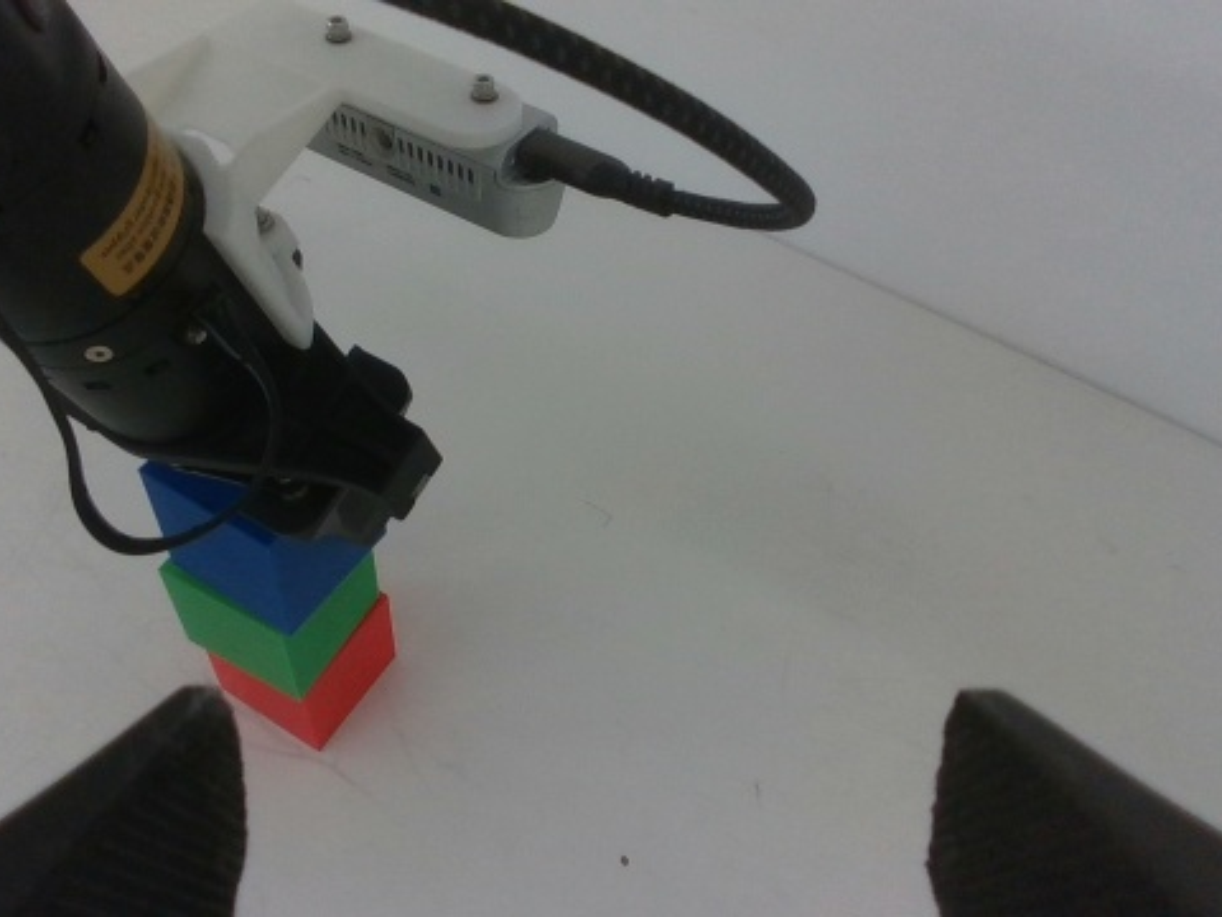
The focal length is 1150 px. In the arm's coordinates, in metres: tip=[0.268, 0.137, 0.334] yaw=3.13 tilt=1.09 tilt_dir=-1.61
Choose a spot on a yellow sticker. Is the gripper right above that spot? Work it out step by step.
Yellow sticker: pixel (138, 210)
Going straight down, the gripper lands: below the image
Gap right in the image: about -0.077 m
Gap up in the image: about 0.118 m
Image right, in the arm's axes = (cos(yaw), sin(yaw)) = (cos(3.13), sin(3.13)) = (-1.000, 0.012)
Image up, in the arm's axes = (-sin(yaw), cos(yaw)) = (-0.012, -1.000)
Move = gap right * image right + gap up * image up = -0.077 * (-1.000, 0.012) + 0.118 * (-0.012, -1.000) = (0.076, -0.119) m
Target = tip + move = (0.268, 0.137) + (0.076, -0.119) = (0.344, 0.018) m
Length of the move = sqrt(0.076^2 + (-0.119)^2) = 0.141 m
Lined up (within 0.02 m)? 0.141 >= 0.02, so no
